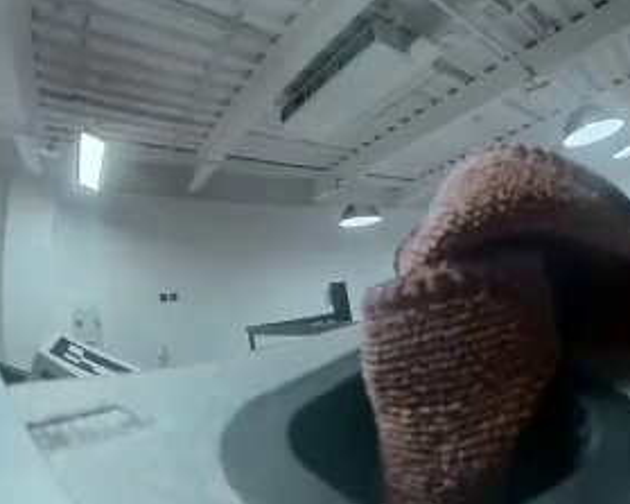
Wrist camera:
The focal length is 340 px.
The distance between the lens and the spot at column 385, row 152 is 405cm.
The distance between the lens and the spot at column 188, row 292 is 461cm.
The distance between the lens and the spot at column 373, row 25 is 194cm.
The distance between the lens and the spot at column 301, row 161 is 480cm.
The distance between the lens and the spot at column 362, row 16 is 202cm.
